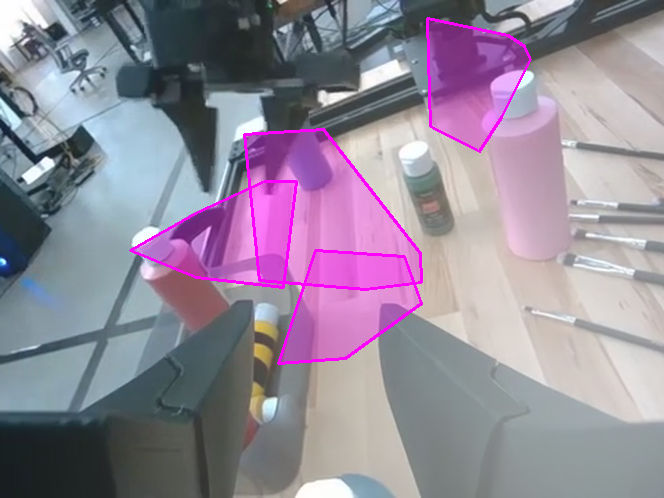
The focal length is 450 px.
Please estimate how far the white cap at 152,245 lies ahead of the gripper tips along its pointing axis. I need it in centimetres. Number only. 20.3
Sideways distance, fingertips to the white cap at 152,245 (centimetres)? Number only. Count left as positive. 10.0
